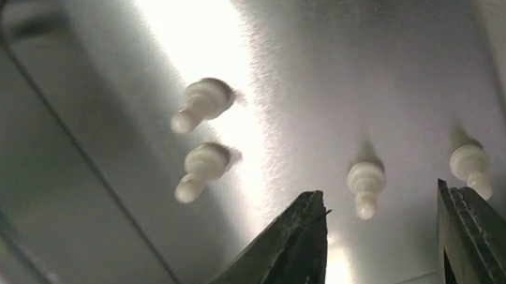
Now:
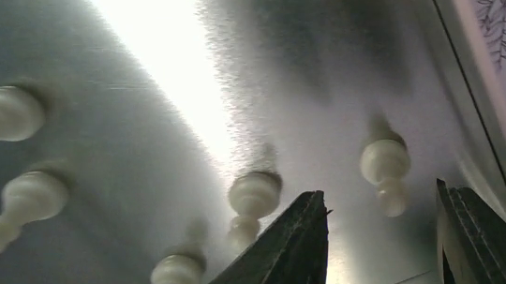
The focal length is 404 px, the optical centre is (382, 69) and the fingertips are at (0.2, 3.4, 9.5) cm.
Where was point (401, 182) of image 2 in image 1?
[485, 178]
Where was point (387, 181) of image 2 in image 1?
[476, 176]
